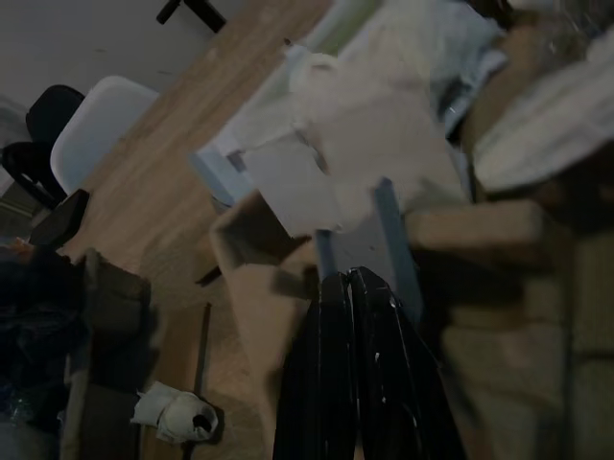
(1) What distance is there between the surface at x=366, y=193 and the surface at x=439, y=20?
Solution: 71 millimetres
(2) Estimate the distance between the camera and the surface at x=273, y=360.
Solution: 125 millimetres
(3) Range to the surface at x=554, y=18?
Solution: 137 millimetres
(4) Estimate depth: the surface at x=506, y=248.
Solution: 108 millimetres
